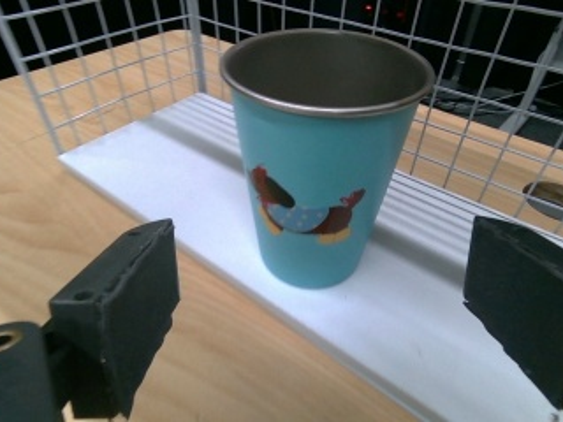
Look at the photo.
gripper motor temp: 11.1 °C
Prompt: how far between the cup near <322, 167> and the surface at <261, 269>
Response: ~9.7 cm

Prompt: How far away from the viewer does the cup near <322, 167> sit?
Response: ~14.8 cm

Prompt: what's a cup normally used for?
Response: It's normally used for holding drinks.

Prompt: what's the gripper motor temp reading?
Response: The gripper motor temperature reads 11.1 °C.

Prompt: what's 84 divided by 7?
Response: It's 12

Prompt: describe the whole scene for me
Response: A blue tumbler with a metal rim and a cartoon bird on its side stands on a white board. The board rests on a light wood surface, with a wire grid behind it. Two dark gripper fingers are visible at the left and right edges.

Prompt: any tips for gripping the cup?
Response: Grip the sides gently, keep it upright

